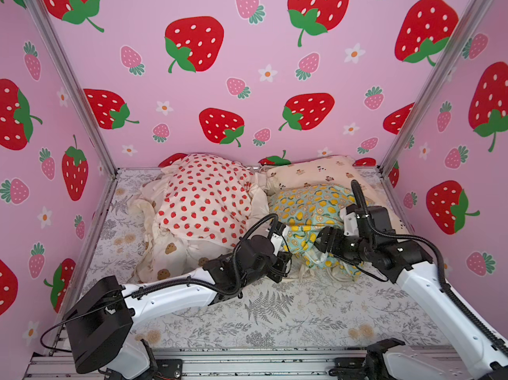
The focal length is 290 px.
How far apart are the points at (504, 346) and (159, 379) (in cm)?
71.8
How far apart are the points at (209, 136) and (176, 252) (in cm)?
51.8
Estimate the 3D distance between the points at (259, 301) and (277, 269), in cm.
23.7
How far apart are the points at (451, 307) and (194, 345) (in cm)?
62.6
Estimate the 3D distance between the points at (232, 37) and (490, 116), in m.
0.742
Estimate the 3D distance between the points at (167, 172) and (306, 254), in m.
0.621
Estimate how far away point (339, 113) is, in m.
1.083
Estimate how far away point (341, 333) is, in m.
0.824
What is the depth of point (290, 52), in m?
0.907
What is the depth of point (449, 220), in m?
0.902
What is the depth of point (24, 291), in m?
0.729
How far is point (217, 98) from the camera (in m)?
1.038
